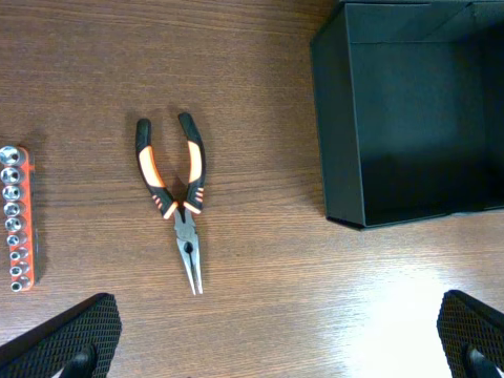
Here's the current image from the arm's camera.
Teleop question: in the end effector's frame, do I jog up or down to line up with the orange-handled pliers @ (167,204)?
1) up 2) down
2)
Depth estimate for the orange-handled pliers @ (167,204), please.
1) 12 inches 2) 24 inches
1)
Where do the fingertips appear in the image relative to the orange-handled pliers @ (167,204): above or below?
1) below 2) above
1)
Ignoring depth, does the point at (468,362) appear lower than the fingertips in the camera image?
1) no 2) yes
2)
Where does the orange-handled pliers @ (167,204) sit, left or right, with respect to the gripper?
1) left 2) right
1)
